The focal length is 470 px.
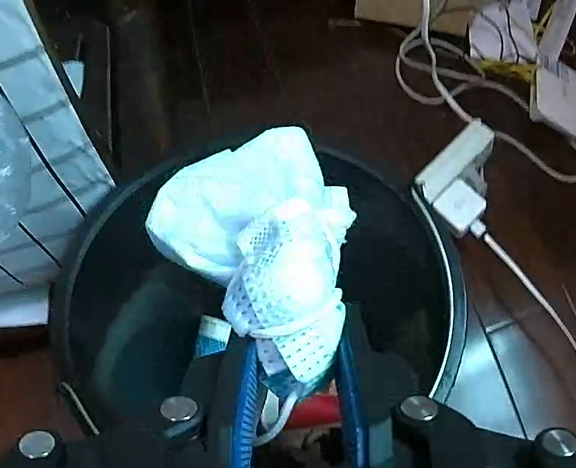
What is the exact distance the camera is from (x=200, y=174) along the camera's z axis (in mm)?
126

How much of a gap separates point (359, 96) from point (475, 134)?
203mm

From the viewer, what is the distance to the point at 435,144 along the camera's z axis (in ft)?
1.998

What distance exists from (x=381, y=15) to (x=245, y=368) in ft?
2.472

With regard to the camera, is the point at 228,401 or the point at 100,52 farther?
the point at 100,52

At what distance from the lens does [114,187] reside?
11.66 inches

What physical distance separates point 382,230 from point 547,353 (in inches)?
11.94

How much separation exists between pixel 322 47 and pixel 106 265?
55.8 cm

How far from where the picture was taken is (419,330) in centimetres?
29.9

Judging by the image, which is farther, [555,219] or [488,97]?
[488,97]

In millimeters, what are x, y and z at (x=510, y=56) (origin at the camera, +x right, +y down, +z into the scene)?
(355, -276, 643)

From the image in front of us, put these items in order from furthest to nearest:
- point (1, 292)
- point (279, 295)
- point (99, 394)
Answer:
point (1, 292) → point (99, 394) → point (279, 295)

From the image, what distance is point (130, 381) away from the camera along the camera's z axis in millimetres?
322

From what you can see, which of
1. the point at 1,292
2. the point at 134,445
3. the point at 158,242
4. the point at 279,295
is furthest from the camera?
the point at 1,292

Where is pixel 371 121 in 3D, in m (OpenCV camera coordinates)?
(0.118, -0.156, 0.635)

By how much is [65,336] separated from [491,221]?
492 millimetres

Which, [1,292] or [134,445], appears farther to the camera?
[1,292]

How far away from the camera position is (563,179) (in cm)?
56.7

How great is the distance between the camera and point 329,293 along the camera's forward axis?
10.9cm

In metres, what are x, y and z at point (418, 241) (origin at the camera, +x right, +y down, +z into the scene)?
(0.082, 0.006, 0.286)

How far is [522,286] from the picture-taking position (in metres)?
0.503

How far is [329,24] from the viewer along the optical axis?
2.447 feet

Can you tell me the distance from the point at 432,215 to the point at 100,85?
1.630ft
